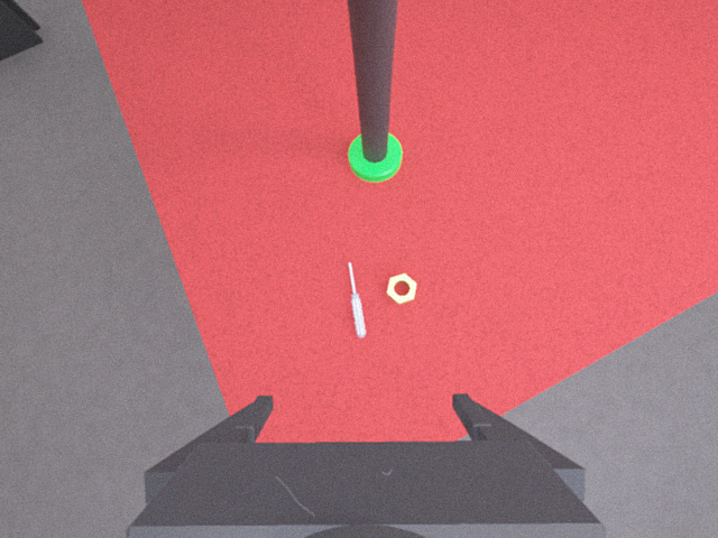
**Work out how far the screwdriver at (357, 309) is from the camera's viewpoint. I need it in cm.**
About 44.7 centimeters.

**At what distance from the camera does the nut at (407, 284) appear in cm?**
Maybe 45.1 centimeters.

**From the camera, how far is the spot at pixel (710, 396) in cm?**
121.8 centimeters from the camera.

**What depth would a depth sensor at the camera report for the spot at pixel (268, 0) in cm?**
It's roughly 64.1 centimeters from the lens.

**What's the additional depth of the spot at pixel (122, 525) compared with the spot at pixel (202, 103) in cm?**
It's 65.5 centimeters deeper.

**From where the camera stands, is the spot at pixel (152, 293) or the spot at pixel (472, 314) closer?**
The spot at pixel (472, 314) is the nearer one.

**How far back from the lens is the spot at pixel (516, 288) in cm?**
About 45.1 centimeters.

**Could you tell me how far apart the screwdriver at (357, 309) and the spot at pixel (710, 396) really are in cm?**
Close to 167.9 centimeters.

